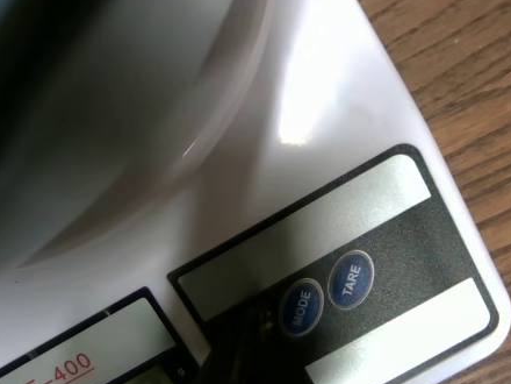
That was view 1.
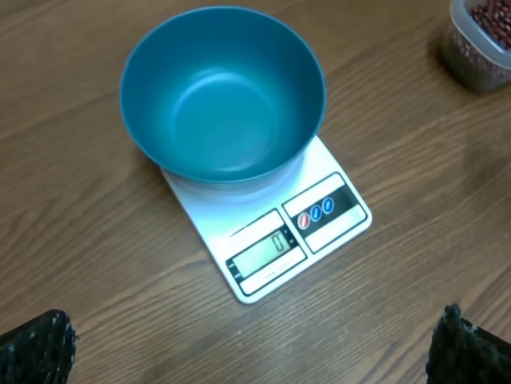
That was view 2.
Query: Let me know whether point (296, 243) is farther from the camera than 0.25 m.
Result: Yes
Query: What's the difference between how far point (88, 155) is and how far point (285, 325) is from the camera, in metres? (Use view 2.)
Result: 0.053 m
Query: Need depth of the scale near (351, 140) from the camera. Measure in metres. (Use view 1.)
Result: 0.090 m
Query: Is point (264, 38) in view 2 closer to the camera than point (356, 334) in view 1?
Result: No
